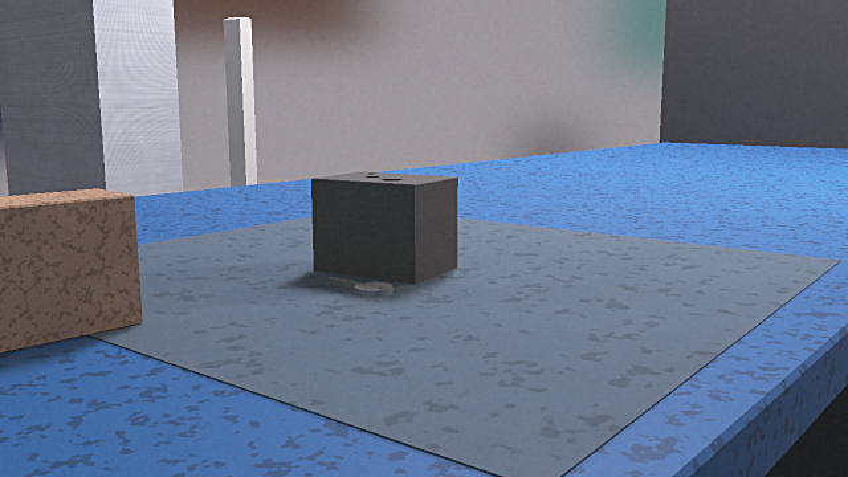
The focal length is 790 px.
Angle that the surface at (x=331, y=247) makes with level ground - 90°
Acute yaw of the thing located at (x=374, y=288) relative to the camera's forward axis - 56°
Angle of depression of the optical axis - 10°
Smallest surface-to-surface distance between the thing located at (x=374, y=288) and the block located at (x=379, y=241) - 1.6 centimetres
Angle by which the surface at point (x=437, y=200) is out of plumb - 0°
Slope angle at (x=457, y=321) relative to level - 0°
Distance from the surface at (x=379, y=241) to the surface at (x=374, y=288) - 3.7 centimetres
